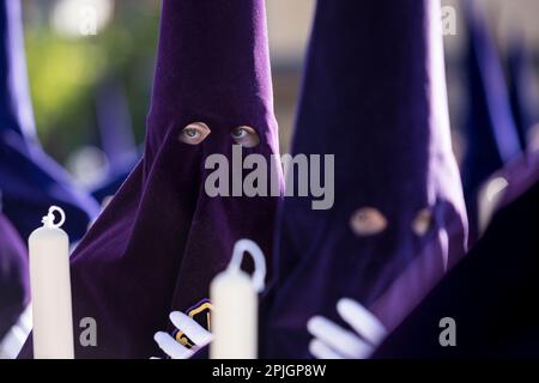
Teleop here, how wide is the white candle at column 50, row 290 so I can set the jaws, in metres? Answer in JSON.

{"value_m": 0.049}

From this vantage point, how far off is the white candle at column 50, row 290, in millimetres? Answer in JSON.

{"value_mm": 1411}

